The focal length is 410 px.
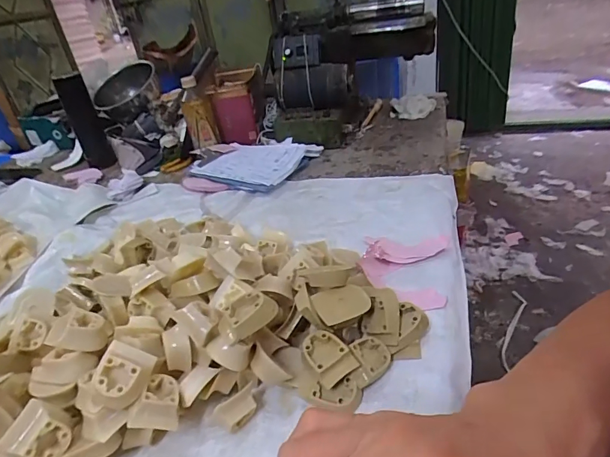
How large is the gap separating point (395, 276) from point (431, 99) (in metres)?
0.65

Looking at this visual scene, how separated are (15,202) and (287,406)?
32.21 inches

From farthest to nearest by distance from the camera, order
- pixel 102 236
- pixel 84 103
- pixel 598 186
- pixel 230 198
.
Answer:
pixel 598 186, pixel 84 103, pixel 230 198, pixel 102 236

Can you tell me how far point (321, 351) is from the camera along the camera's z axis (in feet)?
1.28

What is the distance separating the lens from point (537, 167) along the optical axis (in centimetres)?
217.6

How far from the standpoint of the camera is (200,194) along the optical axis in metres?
0.79

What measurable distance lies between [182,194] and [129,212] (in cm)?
10.3

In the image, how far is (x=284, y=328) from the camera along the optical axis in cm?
41.9

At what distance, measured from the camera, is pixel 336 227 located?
64.4cm

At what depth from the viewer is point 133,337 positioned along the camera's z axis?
388mm

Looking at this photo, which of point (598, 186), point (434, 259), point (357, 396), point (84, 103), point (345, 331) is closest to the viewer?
point (357, 396)

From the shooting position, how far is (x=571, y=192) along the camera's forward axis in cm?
192.4

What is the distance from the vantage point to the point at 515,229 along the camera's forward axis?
1.72m

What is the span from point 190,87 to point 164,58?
4.720ft

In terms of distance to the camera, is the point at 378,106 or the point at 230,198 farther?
the point at 378,106

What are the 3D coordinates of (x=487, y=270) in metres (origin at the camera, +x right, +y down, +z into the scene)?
(0.666, 0.155, 1.515)

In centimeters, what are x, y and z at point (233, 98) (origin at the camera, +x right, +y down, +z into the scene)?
(-15.7, -28.5, 90.4)

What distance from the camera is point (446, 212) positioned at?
2.108 ft

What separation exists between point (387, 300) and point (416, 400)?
96mm

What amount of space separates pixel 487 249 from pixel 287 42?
1.17m

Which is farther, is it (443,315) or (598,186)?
(598,186)

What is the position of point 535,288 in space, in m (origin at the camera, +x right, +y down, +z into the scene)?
(0.795, 0.206, 1.427)

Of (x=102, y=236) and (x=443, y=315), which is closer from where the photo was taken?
(x=443, y=315)
